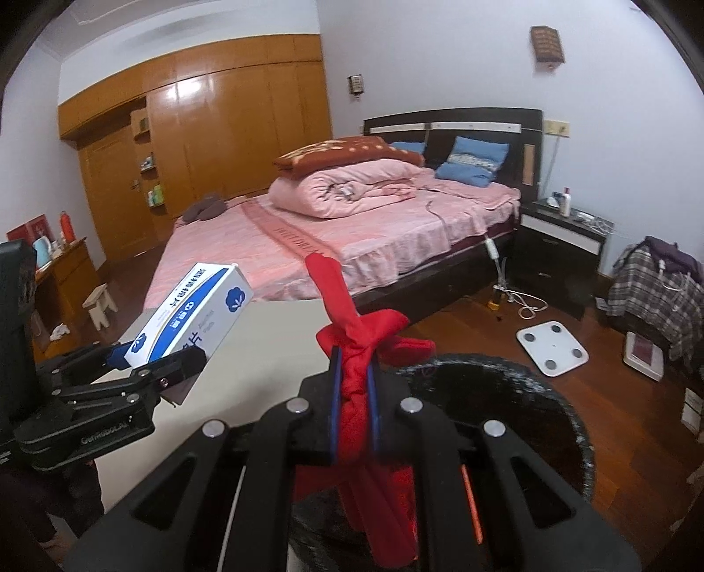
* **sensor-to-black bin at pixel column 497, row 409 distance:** 12 inches
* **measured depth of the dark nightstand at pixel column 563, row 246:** 39 inches
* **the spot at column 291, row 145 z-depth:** 120 inches
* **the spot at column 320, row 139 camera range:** 126 inches
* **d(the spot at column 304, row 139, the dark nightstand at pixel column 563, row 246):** 125 inches
